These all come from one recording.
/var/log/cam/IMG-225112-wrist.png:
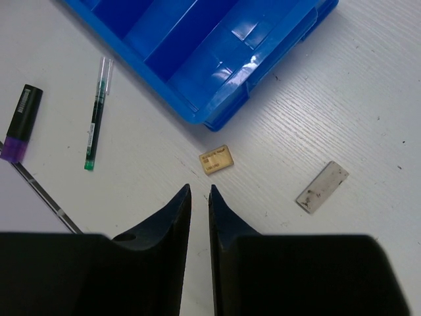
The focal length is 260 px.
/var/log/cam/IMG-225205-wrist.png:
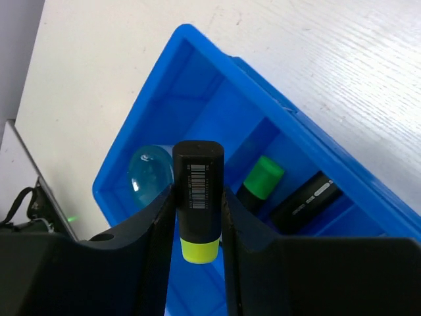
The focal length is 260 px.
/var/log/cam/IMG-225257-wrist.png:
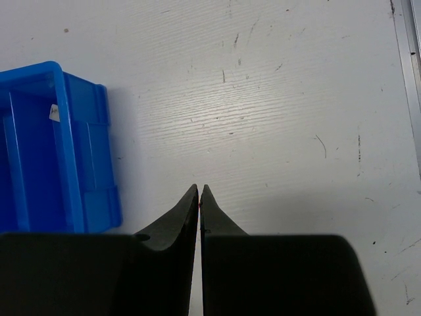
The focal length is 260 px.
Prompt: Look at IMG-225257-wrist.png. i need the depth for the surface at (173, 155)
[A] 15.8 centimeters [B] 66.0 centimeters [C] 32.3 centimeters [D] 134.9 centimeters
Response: C

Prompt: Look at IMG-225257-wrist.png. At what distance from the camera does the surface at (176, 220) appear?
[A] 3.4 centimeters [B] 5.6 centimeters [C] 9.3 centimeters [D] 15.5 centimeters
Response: C

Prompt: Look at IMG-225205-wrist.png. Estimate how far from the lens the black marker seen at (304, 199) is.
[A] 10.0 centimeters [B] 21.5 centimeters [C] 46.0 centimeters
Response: B

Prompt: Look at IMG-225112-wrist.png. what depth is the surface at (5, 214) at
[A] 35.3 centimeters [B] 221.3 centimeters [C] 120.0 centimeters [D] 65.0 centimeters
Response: A

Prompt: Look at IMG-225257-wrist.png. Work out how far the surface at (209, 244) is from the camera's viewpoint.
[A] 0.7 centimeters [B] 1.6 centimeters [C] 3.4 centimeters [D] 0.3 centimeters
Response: C

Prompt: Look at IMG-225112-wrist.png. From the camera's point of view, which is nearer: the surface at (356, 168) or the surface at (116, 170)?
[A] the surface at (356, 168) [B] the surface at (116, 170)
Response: A

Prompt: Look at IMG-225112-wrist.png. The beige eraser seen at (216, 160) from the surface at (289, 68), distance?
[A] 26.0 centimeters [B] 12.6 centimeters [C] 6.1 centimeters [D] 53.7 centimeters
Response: B

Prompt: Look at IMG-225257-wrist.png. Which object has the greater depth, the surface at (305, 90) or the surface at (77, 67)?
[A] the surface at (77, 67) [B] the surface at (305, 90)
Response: A

